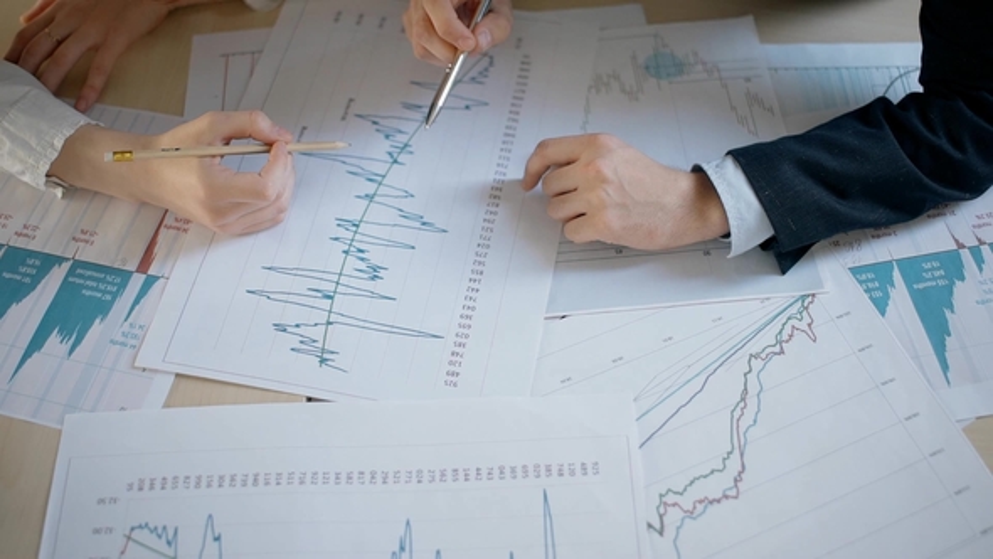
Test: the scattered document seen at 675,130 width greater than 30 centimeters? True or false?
false
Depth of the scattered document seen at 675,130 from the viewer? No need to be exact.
86 centimeters
